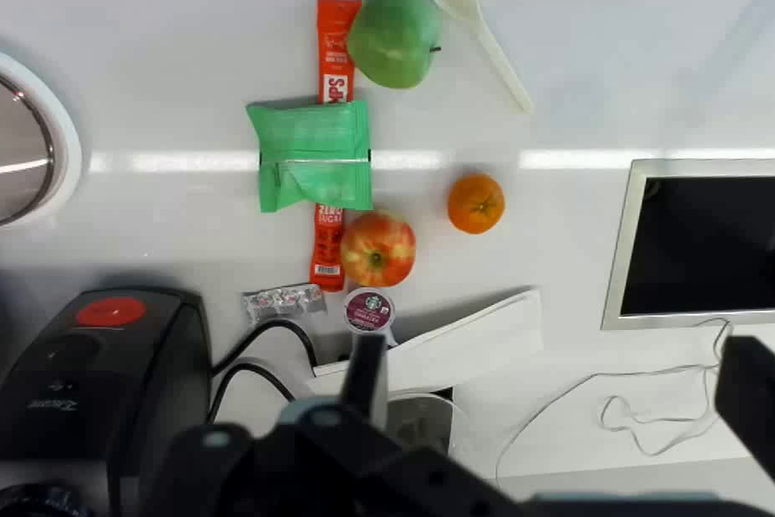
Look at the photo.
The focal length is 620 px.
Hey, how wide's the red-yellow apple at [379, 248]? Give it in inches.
about 2.5 inches
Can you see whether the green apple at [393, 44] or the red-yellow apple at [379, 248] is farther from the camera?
the red-yellow apple
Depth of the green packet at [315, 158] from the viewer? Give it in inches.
about 20.1 inches
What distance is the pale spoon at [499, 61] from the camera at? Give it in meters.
about 0.517 meters
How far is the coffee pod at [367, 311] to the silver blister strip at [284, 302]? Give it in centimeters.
about 8.9 centimeters
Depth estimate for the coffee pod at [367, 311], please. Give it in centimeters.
about 56.2 centimeters
